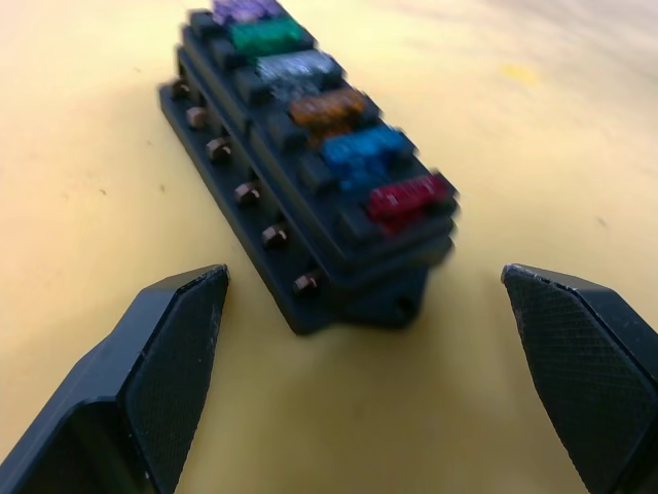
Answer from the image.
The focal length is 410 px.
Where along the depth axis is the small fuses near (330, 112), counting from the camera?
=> Close to 101 mm.
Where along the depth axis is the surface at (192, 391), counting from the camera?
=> Close to 78 mm.
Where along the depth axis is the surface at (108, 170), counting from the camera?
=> Close to 118 mm.
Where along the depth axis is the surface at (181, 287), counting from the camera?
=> Close to 77 mm.
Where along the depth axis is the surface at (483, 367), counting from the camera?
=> Close to 99 mm.
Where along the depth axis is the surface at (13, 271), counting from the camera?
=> Close to 94 mm.
